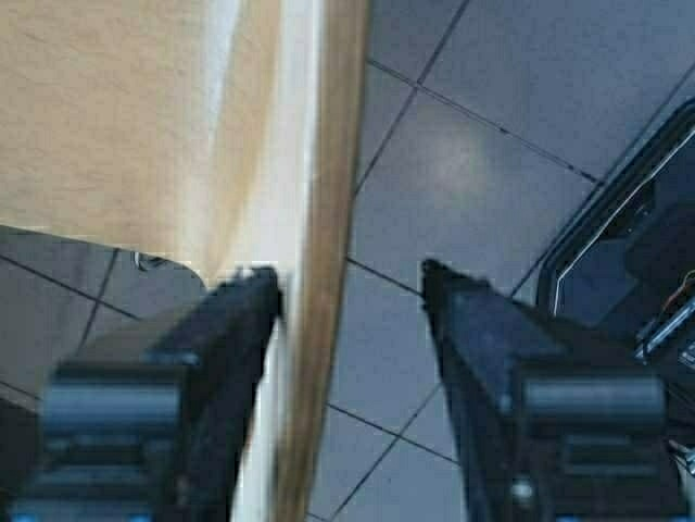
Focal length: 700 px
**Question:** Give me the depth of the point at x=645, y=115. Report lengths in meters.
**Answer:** In this image, the depth of the point at x=645, y=115 is roughly 0.979 m.

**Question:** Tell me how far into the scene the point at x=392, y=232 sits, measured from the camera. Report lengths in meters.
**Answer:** The depth at the point at x=392, y=232 is 1.078 m.

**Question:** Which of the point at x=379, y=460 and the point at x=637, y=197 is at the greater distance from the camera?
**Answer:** Comparing how far the point at x=379, y=460 and the point at x=637, y=197 are from the camera, the farther is the point at x=379, y=460.

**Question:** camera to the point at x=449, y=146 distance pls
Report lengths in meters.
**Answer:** Seen from the camera, the point at x=449, y=146 lies at a depth of 1.008 m.

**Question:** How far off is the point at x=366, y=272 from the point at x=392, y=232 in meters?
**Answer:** The distance of the point at x=392, y=232 from the point at x=366, y=272 is about 0.085 m.

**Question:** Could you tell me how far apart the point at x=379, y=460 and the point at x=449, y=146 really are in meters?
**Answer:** The straight-line distance between the point at x=379, y=460 and the point at x=449, y=146 is 0.644 m.

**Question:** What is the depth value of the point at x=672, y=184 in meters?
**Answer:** The camera is separated from the point at x=672, y=184 by 1.009 m.

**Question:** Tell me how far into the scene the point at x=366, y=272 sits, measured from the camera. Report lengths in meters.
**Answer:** The point at x=366, y=272 lies at roughly 1.117 m from the camera.

